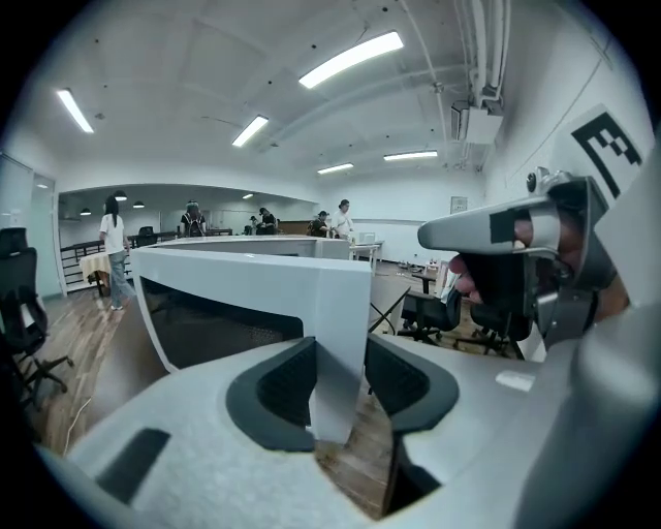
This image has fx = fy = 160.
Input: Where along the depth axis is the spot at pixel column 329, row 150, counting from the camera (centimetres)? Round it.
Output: 406 centimetres
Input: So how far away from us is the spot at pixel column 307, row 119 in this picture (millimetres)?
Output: 2655 millimetres
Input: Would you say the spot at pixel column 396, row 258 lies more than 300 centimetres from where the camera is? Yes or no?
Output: Yes
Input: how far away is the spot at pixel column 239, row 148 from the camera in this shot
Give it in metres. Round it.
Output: 3.47 metres
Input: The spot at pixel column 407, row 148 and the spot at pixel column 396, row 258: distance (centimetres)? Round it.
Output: 341 centimetres
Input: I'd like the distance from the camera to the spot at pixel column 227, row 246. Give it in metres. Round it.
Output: 0.25 metres
